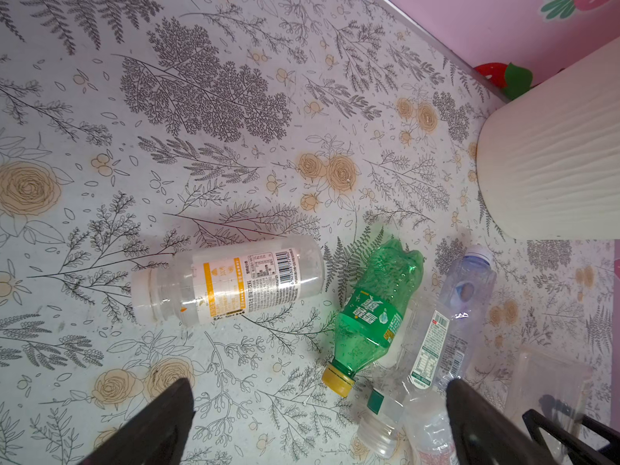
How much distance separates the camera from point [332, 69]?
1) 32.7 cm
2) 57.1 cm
1
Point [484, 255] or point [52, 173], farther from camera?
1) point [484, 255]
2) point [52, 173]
1
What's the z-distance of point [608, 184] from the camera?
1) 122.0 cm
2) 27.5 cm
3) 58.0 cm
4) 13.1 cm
2
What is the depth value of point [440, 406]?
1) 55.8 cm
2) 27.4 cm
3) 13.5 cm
2
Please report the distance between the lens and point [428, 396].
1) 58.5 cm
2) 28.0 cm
2
